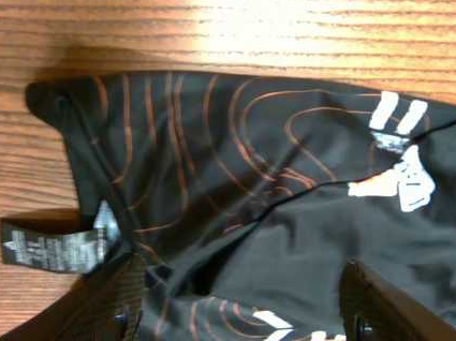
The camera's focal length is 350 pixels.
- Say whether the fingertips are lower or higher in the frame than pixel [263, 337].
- higher
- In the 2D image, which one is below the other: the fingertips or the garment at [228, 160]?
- the fingertips
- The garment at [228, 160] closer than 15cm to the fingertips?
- yes
